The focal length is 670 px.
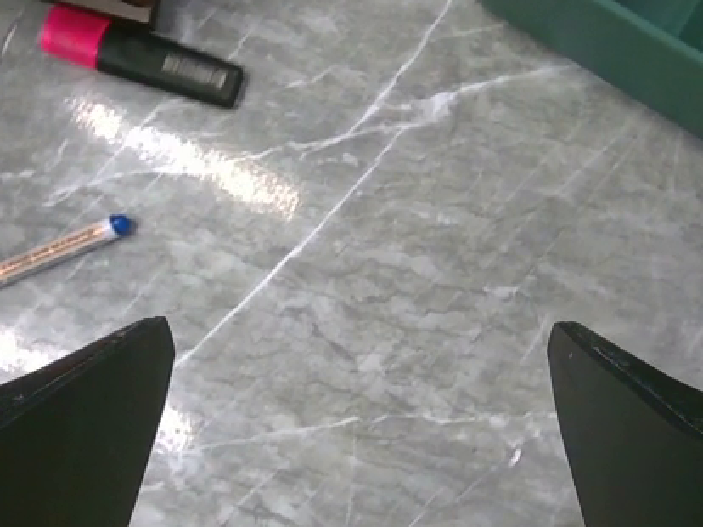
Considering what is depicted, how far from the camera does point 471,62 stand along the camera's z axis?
0.35 meters

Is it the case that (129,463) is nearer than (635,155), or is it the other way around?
(129,463)

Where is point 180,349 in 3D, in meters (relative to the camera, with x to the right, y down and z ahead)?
(-0.089, 0.044, 0.353)

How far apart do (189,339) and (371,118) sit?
0.491 ft

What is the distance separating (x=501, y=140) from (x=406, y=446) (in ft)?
0.55

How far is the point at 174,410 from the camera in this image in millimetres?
351

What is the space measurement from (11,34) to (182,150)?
116 millimetres

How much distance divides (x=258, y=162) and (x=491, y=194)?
12.4cm

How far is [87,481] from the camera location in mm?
112

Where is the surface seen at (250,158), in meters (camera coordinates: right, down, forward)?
(-0.053, -0.055, 0.355)

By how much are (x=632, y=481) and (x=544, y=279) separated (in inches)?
9.90

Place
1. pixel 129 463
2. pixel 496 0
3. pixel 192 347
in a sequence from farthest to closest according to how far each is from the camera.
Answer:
pixel 192 347
pixel 496 0
pixel 129 463

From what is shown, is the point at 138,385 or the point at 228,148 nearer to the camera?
the point at 138,385

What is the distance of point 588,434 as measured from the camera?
12.0cm

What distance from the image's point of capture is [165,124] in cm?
35.9

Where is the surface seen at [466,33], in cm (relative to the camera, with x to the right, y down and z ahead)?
(6.1, -12.3, 35.1)

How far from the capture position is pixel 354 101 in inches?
13.91

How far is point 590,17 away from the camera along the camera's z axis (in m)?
0.28

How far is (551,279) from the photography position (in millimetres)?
342

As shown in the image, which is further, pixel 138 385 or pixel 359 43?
pixel 359 43

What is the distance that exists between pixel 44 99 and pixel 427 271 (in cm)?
22.5

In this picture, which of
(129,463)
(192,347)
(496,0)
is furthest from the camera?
(192,347)

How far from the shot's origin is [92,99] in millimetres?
362
